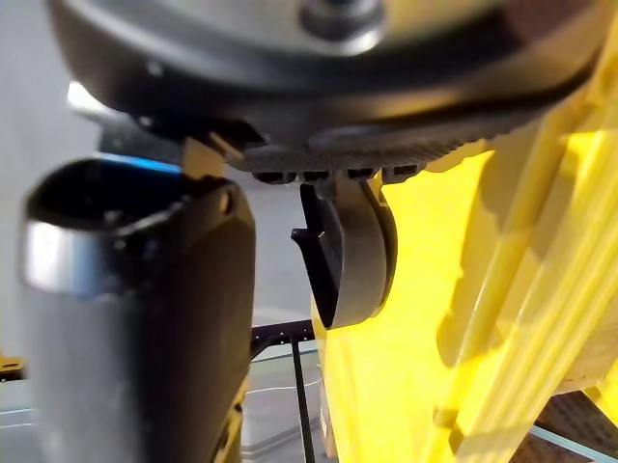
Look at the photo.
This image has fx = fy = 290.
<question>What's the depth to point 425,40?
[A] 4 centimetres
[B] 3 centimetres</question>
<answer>[A] 4 centimetres</answer>
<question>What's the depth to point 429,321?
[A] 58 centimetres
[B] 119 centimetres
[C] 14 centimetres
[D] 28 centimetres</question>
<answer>[C] 14 centimetres</answer>
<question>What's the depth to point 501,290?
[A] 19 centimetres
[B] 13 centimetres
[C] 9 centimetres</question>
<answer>[C] 9 centimetres</answer>
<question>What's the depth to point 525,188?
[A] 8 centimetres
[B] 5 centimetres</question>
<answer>[A] 8 centimetres</answer>
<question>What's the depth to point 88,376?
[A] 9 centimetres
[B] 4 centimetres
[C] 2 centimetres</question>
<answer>[B] 4 centimetres</answer>
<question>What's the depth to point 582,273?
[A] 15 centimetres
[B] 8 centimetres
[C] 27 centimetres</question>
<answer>[B] 8 centimetres</answer>
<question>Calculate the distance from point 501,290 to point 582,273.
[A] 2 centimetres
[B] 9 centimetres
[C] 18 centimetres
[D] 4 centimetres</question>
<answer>[A] 2 centimetres</answer>
